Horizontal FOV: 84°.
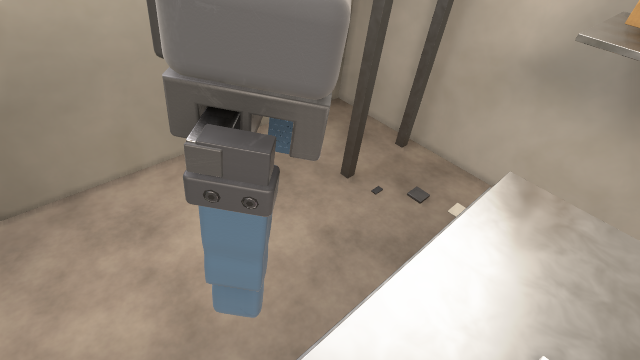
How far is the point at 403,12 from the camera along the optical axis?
1.999m

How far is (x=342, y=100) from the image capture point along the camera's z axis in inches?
102.68

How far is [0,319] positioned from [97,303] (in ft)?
0.926

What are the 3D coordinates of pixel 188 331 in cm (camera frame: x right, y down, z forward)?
(-44.5, 51.3, 121.3)

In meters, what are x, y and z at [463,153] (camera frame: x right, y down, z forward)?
(0.829, -0.153, 2.069)

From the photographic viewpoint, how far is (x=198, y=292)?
132.6 cm

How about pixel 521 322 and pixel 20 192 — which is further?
pixel 20 192

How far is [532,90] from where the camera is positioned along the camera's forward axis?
5.517 feet

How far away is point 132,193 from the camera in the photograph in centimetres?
167.1

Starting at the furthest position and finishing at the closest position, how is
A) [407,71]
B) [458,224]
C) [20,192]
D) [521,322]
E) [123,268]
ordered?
[407,71]
[20,192]
[123,268]
[458,224]
[521,322]

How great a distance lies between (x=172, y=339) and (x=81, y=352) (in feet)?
0.880

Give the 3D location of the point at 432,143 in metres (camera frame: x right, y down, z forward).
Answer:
(0.689, -0.224, 2.195)

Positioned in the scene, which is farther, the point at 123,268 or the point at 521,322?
the point at 123,268

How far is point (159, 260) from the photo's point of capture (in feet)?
4.633

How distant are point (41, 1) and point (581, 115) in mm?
2138

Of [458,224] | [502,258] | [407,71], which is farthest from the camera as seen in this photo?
[407,71]

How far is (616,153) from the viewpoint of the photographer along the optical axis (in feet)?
5.055

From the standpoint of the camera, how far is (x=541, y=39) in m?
1.577

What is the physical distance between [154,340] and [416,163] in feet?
5.180

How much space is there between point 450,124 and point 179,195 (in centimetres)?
151.2

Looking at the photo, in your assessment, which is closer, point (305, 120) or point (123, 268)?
point (305, 120)

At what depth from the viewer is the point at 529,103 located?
67.43 inches

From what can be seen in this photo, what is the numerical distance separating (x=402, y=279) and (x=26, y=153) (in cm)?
156.2
